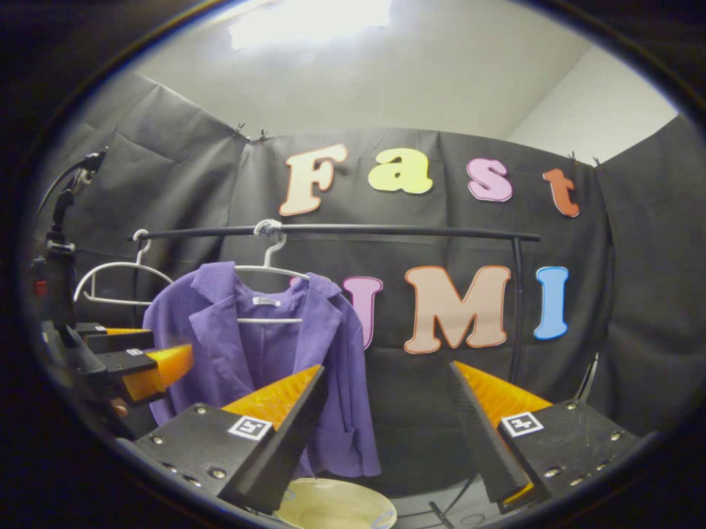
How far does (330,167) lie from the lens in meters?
0.862

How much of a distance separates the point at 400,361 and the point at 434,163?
2.708 feet

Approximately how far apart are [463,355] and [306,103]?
6.255ft

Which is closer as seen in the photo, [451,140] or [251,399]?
[251,399]

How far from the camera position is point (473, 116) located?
4.605 feet

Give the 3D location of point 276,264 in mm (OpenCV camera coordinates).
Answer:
(-265, 0, 787)

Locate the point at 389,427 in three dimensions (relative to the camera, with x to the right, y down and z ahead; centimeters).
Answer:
(9.8, 62.6, 60.7)

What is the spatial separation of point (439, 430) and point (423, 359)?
332 mm

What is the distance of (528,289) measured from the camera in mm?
615

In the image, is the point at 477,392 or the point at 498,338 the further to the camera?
the point at 498,338

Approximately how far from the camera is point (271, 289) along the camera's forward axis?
767 millimetres

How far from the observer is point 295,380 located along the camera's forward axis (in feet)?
0.381

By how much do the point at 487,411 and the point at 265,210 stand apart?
94.0 cm

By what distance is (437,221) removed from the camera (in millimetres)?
732

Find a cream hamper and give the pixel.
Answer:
(333, 507)

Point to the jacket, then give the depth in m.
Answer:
[259, 353], 0.372 m

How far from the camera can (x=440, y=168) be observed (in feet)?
2.604

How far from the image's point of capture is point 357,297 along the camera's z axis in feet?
2.336

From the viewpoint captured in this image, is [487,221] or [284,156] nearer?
[487,221]
